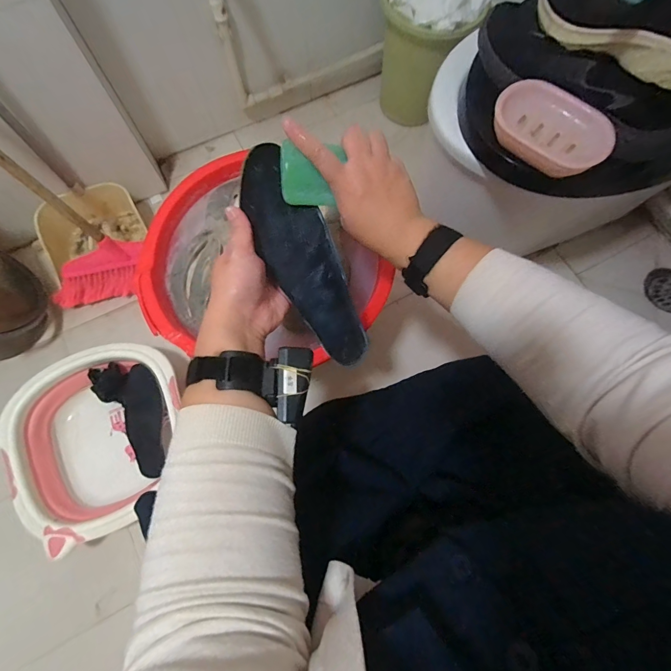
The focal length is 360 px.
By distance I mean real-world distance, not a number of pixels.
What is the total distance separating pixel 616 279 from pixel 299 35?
101.7 centimetres

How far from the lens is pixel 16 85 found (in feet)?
2.013

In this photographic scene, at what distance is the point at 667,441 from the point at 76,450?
92.3cm

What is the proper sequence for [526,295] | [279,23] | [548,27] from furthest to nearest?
[279,23]
[548,27]
[526,295]

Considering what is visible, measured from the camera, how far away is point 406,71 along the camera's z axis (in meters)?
0.875

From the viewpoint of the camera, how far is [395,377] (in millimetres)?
850

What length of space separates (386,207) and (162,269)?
0.364 m

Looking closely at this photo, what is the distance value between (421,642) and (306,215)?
13.83 inches

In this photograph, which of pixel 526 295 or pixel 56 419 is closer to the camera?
pixel 526 295

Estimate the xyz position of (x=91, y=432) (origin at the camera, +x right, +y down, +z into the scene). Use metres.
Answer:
(-0.520, 0.206, 0.758)

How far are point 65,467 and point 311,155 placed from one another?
787 millimetres

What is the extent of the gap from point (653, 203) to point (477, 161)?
741 mm

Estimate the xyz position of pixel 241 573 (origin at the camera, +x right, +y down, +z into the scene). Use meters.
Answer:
(-0.062, 0.157, 0.235)

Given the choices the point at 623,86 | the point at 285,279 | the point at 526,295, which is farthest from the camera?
the point at 623,86

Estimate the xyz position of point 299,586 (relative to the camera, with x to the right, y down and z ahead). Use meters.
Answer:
(-0.027, 0.191, 0.271)

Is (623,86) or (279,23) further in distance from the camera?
(279,23)

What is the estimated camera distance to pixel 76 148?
75.3 cm

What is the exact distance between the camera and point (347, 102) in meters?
1.061

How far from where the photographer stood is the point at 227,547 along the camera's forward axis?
239mm

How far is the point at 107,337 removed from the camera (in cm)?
82.5

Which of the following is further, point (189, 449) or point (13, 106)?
point (13, 106)

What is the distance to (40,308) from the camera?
2.655ft

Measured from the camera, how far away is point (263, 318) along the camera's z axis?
0.337 metres
